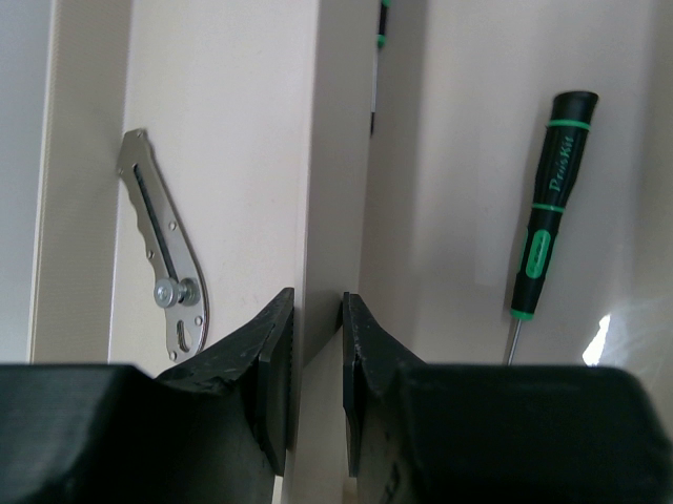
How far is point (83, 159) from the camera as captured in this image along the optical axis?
22.9cm

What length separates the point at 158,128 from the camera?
8.84 inches

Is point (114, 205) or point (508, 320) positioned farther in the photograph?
point (114, 205)

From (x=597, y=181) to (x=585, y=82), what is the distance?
1.76 inches

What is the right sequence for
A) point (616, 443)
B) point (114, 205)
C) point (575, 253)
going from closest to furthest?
1. point (616, 443)
2. point (575, 253)
3. point (114, 205)

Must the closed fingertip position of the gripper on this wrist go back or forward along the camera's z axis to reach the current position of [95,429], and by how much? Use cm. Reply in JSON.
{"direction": "back", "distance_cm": 11.5}

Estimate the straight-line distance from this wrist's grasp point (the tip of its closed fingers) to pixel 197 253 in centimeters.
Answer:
8.6

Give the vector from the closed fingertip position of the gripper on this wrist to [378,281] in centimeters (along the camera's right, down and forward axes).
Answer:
(2.9, -0.2, 7.6)

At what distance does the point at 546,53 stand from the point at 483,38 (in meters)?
0.032

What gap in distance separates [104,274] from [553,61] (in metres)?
0.262

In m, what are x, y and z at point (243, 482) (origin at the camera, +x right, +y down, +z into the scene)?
(-0.017, 0.042, 0.076)

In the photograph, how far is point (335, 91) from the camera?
0.480ft

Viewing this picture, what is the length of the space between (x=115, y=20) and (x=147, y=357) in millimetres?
192

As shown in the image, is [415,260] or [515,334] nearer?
[515,334]

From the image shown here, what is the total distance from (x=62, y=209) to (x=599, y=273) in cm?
27.0

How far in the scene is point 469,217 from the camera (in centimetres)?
20.6

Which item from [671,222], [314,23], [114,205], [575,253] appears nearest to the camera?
[314,23]

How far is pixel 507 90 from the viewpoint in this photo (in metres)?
0.199

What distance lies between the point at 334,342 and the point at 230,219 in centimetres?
8.3

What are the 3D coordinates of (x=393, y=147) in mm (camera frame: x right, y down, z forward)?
(31, -59, 225)

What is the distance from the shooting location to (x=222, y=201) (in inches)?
7.76

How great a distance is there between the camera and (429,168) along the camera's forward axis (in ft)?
0.711

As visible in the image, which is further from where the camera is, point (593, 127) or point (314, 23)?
point (593, 127)

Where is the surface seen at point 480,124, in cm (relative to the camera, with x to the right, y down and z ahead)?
(7.2, -6.6, 20.5)

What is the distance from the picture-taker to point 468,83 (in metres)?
0.209

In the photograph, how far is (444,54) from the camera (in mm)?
215

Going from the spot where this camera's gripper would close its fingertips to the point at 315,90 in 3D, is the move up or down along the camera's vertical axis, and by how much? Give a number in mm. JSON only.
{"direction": "up", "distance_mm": 72}
